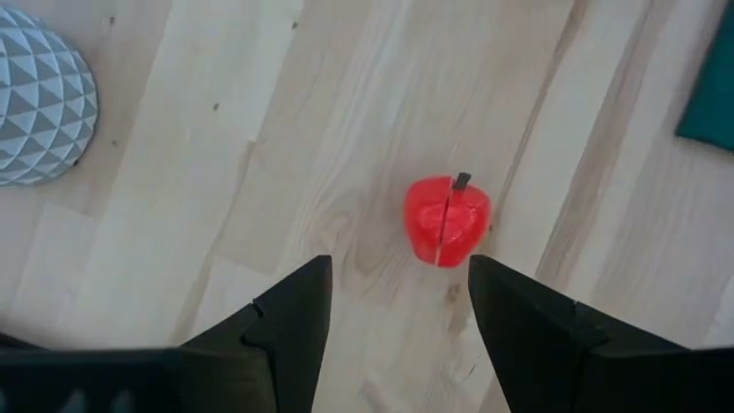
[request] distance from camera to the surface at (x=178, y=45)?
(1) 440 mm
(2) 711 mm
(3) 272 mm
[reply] 3
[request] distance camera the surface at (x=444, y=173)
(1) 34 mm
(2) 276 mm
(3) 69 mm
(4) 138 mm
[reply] 2
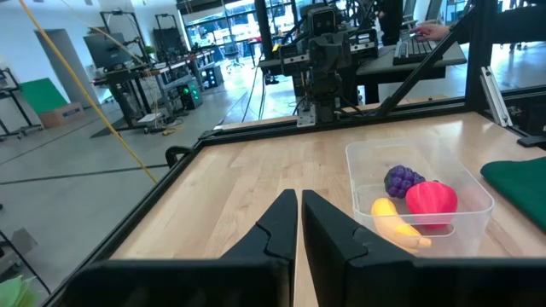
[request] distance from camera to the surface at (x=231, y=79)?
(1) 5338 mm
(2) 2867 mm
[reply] 1
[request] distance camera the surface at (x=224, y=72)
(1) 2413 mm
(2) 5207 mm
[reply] 2
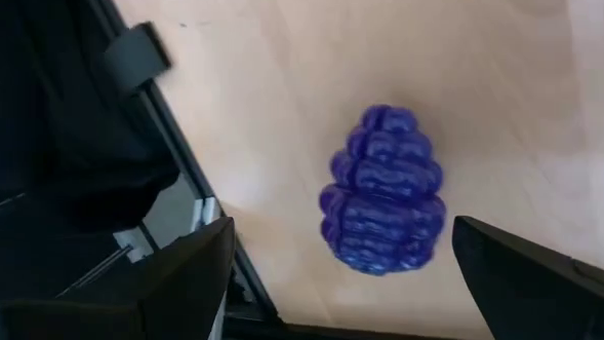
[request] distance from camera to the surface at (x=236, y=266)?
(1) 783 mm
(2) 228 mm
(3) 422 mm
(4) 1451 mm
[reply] 2
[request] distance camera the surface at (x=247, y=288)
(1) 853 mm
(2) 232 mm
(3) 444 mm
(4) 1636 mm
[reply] 2
